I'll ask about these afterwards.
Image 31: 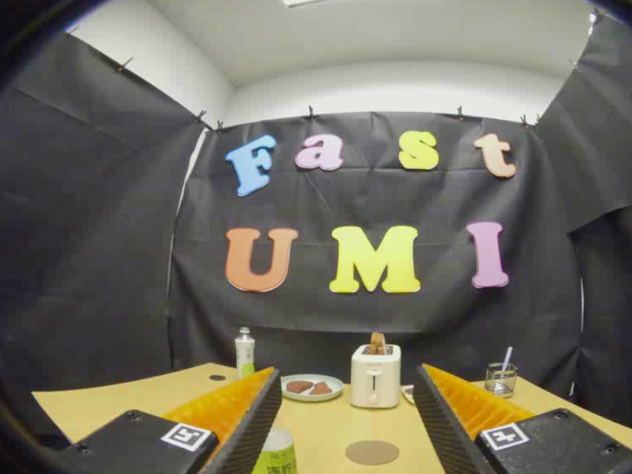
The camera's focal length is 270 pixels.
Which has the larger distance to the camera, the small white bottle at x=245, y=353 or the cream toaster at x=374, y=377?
Between the small white bottle at x=245, y=353 and the cream toaster at x=374, y=377, the more distant from the lens is the small white bottle.
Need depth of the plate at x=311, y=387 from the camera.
The estimated depth of the plate at x=311, y=387 from the camera is 667 mm.
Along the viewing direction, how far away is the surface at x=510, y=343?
In this image, the depth of the surface at x=510, y=343 is roughly 719 mm.
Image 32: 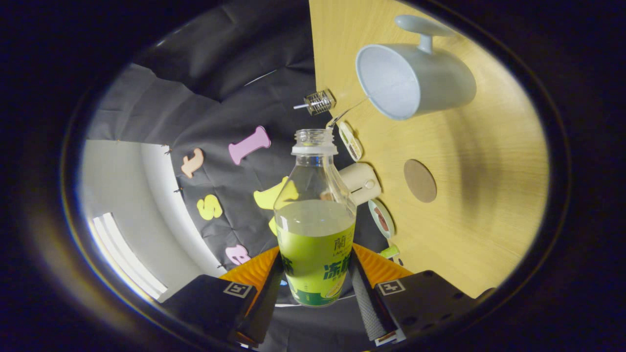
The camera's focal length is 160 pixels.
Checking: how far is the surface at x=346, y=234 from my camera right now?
The range from the camera to the surface at x=346, y=234 is 98 mm.
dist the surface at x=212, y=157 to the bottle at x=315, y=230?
As the crow flies, the surface at x=212, y=157 to the bottle at x=315, y=230 is 1041 mm.
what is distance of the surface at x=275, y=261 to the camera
The surface at x=275, y=261 lies at roughly 104 mm from the camera.
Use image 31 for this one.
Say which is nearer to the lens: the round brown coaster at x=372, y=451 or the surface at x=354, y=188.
In the depth comparison of the round brown coaster at x=372, y=451 and the surface at x=354, y=188, the closer one is the round brown coaster at x=372, y=451.
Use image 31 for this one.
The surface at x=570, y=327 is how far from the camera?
By my estimate, the surface at x=570, y=327 is 645 mm from the camera.
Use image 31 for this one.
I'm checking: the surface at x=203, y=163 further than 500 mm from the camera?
Yes
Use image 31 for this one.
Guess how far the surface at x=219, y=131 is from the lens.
From where the picture was taken, the surface at x=219, y=131 is about 1357 mm away.
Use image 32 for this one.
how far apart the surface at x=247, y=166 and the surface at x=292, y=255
Straight-line distance, the surface at x=247, y=166 to the surface at x=292, y=255: 854 mm.
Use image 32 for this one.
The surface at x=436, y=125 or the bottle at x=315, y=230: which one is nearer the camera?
The nearer to the camera, of the surface at x=436, y=125 and the bottle at x=315, y=230, is the bottle at x=315, y=230.
